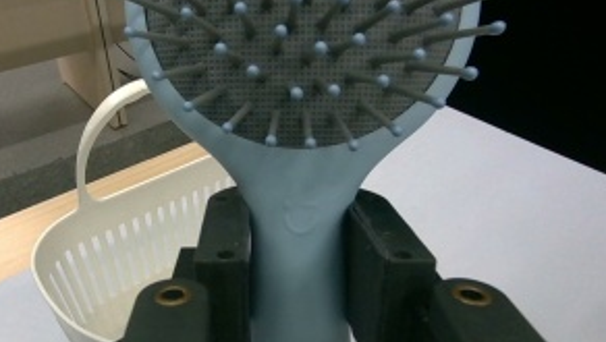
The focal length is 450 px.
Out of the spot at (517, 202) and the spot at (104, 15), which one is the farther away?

The spot at (104, 15)

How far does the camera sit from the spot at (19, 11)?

134cm

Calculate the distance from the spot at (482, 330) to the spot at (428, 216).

35cm

